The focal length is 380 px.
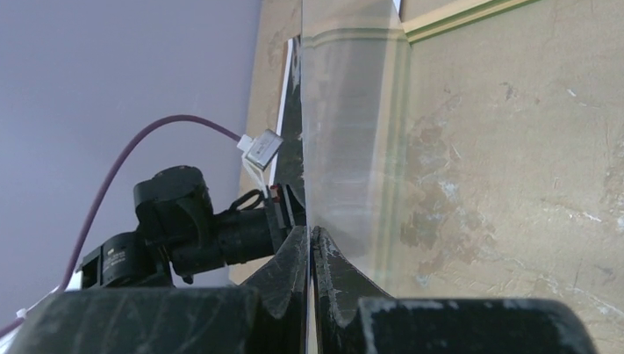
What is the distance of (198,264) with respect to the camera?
1.327 feet

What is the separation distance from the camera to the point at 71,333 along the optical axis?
32 mm

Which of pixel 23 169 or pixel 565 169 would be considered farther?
pixel 23 169

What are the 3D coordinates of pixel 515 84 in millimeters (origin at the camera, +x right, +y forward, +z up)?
(184, 338, 83)

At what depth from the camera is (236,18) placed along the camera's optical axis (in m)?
0.864

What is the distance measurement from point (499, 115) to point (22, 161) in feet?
2.491

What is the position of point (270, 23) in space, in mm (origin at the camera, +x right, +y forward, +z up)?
(-89, 819, 333)

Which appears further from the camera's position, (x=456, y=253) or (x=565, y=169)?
(x=456, y=253)

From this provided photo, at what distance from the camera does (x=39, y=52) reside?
67.7 cm

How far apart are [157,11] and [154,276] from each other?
0.611 meters

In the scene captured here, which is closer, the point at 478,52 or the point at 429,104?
the point at 478,52

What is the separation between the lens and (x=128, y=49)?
2.466 ft

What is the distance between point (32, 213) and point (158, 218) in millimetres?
475

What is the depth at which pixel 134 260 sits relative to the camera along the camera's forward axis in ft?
1.254

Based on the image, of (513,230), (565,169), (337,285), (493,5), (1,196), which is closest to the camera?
(337,285)

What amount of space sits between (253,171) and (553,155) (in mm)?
298

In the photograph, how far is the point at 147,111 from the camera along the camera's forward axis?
776mm

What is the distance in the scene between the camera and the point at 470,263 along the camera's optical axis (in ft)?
1.179

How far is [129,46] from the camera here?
0.753m

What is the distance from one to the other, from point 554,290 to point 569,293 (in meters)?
0.011

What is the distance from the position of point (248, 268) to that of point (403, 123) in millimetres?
467

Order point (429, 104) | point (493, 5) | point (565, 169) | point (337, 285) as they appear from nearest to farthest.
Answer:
point (337, 285)
point (565, 169)
point (493, 5)
point (429, 104)

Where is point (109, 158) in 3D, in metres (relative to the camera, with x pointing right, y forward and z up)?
(-0.395, 0.744, 0.036)
